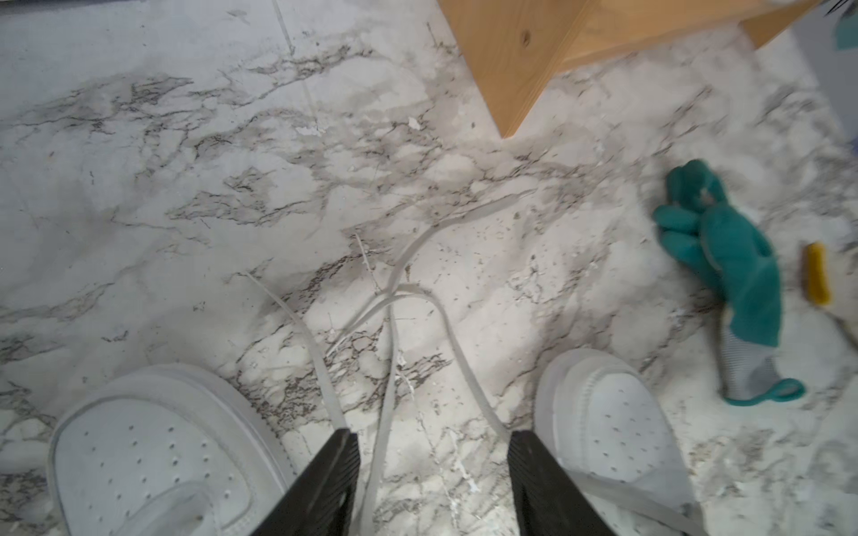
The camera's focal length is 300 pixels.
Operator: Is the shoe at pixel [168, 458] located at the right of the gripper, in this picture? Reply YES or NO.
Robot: NO
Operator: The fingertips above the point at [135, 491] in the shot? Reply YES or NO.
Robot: YES
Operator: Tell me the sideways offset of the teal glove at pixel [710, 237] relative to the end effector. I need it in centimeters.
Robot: 23.4 cm to the right
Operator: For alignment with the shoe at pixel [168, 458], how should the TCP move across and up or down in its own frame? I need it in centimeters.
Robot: 13.1 cm to the left, 5.5 cm down
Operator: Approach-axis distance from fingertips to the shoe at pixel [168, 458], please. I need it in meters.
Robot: About 0.031 m
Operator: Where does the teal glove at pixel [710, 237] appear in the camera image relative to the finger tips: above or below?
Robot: Above
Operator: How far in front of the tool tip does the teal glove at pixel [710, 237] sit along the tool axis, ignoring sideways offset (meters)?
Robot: About 0.176 m
